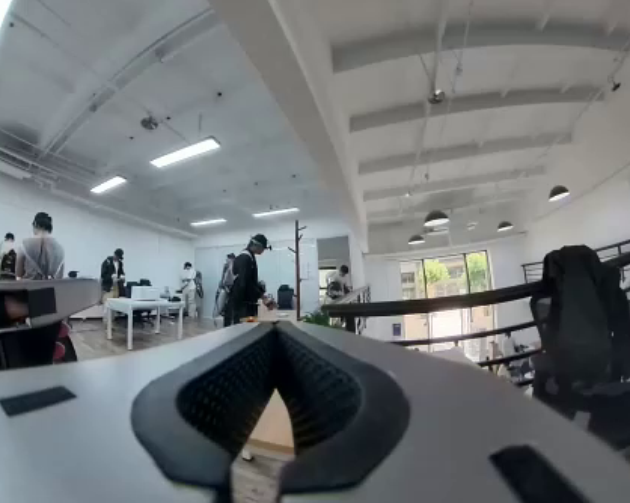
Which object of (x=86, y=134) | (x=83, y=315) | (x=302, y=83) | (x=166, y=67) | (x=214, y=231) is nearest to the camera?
(x=302, y=83)

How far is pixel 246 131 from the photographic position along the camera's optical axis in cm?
368.0

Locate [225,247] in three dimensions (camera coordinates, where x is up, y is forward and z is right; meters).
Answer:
(0.067, 6.947, -2.855)

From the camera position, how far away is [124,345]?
10.353 feet

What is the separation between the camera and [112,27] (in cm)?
104.8

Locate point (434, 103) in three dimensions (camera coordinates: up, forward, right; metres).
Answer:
(1.593, 2.151, 1.425)

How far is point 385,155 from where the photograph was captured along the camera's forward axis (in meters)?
5.044

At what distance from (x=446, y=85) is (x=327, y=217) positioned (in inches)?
179.95

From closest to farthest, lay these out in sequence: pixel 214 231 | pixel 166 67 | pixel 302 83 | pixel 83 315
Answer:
1. pixel 302 83
2. pixel 166 67
3. pixel 83 315
4. pixel 214 231

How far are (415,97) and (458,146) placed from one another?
7.383 ft

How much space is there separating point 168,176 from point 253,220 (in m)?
2.942

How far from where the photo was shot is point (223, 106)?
2.912 meters

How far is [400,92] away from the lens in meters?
3.103

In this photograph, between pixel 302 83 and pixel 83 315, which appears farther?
pixel 83 315

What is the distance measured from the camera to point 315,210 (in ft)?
22.389

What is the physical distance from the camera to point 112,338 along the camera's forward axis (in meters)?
3.311

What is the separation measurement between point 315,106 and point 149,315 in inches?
263.71

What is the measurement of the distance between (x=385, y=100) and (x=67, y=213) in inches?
289.36

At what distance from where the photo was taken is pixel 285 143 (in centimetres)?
421.4

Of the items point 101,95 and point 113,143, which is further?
point 113,143

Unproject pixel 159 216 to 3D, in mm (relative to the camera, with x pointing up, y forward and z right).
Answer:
(929, 5694, -4589)

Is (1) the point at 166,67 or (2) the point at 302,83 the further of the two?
(1) the point at 166,67

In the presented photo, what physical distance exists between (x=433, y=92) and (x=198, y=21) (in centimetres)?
267.6
